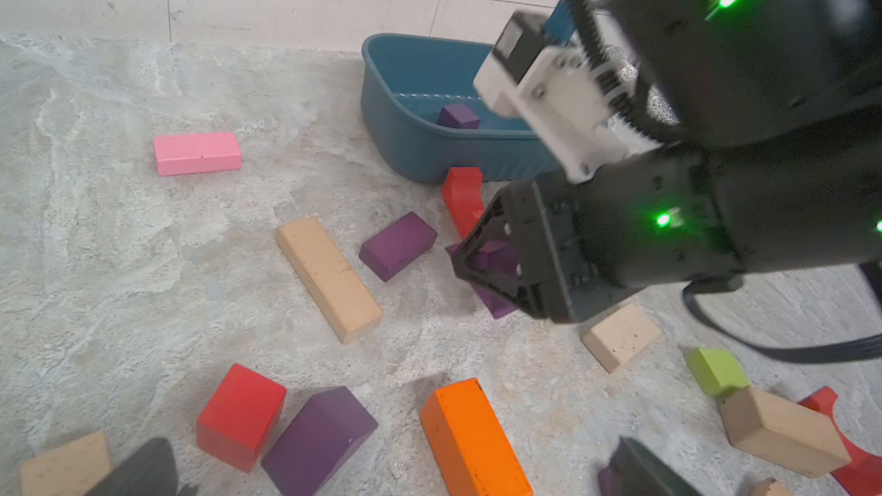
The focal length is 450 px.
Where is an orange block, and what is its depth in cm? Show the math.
Position in the image: (487, 482)
Edge pixels: (440, 468), (506, 436)
Apparent span = sqrt((506 - 440)**2 + (468 - 436)**2) = 73 px
Real span ~ 3.7 cm
Depth = focal length * real span / apparent span = 450 * 3.7 / 73 = 22.8 cm
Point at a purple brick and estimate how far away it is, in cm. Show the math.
Position in the image: (330, 426)
Edge pixels: (291, 422), (340, 467)
Apparent span = sqrt((340 - 291)**2 + (467 - 422)**2) = 67 px
Real span ~ 3.0 cm
Depth = focal length * real span / apparent span = 450 * 3.0 / 67 = 20.1 cm
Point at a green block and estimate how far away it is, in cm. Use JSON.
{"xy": [718, 373], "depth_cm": 31.8}
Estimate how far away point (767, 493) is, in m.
0.265
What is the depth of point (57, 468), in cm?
18.4
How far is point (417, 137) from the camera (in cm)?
38.2
